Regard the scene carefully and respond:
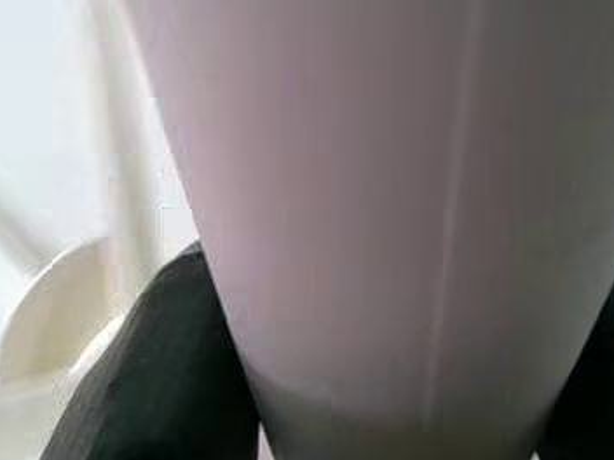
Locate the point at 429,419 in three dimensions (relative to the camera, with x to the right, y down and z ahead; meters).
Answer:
(0.011, 0.016, 0.061)

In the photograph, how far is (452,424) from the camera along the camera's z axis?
0.06 metres

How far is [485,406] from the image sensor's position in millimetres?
61

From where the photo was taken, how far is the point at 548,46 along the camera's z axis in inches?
1.97

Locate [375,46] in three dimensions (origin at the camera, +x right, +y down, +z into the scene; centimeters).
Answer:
(0.5, -1.4, 5.1)

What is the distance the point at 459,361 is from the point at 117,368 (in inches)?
1.16

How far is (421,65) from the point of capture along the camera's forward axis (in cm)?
5.2

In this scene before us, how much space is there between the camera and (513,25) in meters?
0.05

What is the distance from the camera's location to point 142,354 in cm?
6.3

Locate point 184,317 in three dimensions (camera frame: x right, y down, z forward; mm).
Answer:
(-11, 8, 65)

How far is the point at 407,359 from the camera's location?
2.21 inches

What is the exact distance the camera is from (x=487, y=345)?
0.181ft

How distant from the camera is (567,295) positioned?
0.179 ft

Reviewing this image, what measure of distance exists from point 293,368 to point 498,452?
0.070ft

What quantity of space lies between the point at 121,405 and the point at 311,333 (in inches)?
0.66
